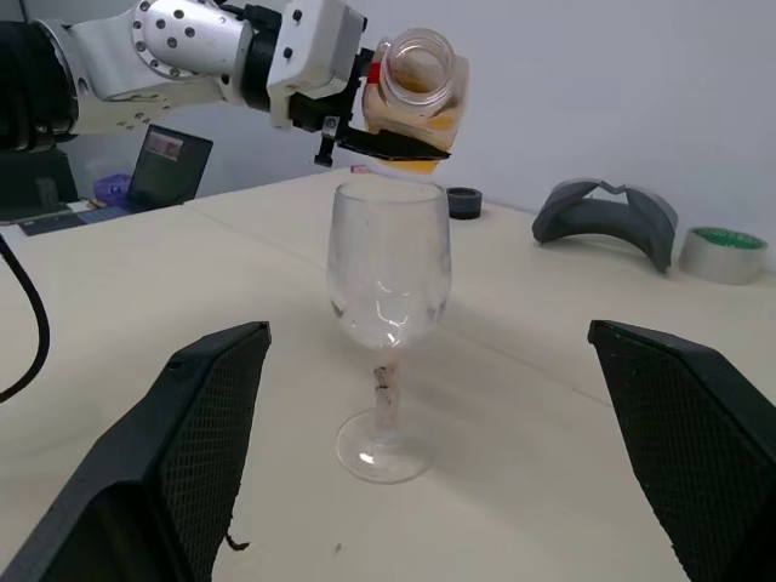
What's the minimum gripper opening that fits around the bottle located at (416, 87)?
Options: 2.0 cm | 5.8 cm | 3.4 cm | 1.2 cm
5.8 cm
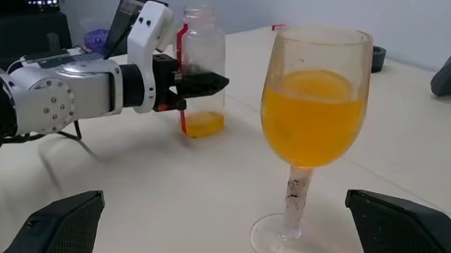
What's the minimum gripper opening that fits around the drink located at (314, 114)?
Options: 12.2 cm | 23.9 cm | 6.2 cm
6.2 cm
